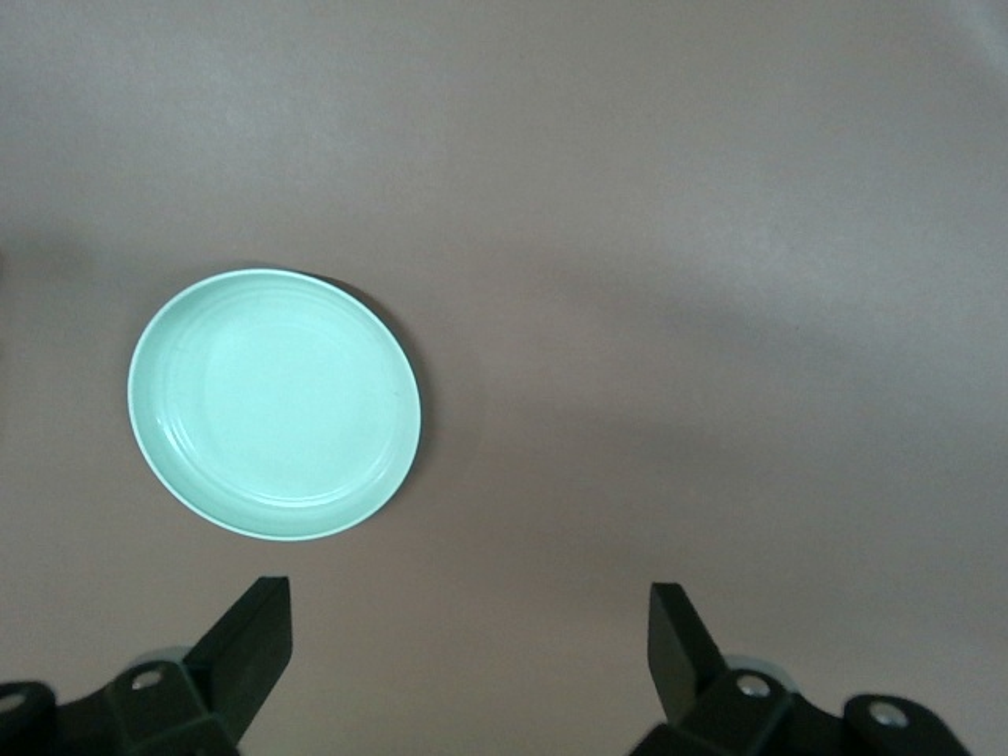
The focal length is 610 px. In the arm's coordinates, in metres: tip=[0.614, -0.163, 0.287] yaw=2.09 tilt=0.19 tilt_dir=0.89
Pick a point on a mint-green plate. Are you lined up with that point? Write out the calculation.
Mint-green plate: pixel (274, 397)
Spot straight below the gripper: (466, 366)
Error right in the picture ≈ -0.139 m
Error up in the picture ≈ -0.018 m
Picture right, in the arm's axes = (cos(yaw), sin(yaw)) = (cos(2.09), sin(2.09)) = (-0.496, 0.868)
Picture up, in the arm's axes = (-sin(yaw), cos(yaw)) = (-0.868, -0.496)
Move = error right × picture right + error up × picture up = -0.139 × (-0.496, 0.868) + (-0.018) × (-0.868, -0.496) = (0.085, -0.112) m
New position = tip + move = (0.614, -0.163) + (0.085, -0.112) = (0.699, -0.275) m
Distance to move = √(0.085² + (-0.112)²) = 0.141 m
Lined up (within 0.02 m)? 0.141 ≥ 0.02, so no
